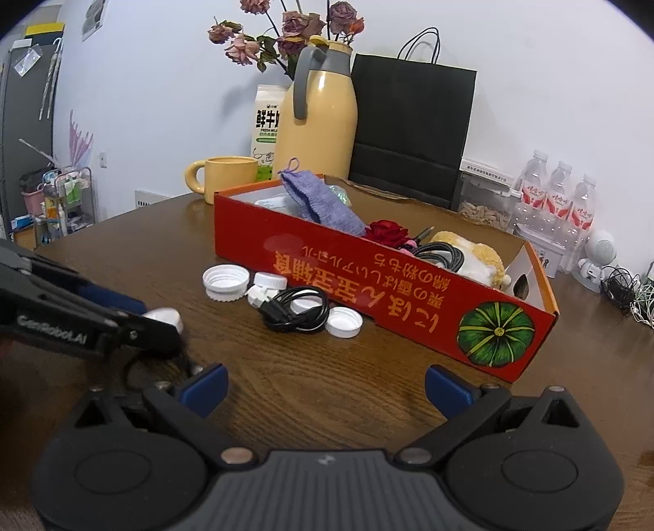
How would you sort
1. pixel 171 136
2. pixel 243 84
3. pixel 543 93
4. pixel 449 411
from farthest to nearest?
pixel 171 136
pixel 243 84
pixel 543 93
pixel 449 411

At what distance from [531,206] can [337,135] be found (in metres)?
0.407

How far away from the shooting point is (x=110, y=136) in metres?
1.058

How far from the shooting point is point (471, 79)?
0.392 metres

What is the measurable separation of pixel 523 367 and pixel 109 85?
5.937ft

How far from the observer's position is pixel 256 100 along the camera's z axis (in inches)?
20.56

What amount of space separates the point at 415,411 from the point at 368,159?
0.514m

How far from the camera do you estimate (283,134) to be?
46.2 cm

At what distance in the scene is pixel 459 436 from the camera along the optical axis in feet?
0.205

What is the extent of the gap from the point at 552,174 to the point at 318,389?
0.651 m

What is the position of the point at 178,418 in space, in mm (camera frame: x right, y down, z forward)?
(-39, 32, 67)

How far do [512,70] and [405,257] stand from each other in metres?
0.604

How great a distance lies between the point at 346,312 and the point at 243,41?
581mm

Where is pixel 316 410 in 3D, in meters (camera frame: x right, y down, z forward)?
(-0.007, 0.069, 0.173)

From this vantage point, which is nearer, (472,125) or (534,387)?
(534,387)

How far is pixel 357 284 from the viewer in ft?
0.800

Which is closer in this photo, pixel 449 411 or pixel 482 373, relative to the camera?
pixel 449 411

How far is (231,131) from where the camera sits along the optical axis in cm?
78.6

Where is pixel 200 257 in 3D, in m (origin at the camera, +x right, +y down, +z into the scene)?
(-0.140, -0.041, 0.313)

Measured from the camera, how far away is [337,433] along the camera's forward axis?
16.1 centimetres

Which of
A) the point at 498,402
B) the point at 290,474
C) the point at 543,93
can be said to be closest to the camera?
the point at 290,474

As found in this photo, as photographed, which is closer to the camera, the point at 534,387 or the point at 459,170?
the point at 534,387

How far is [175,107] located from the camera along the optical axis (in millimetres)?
835
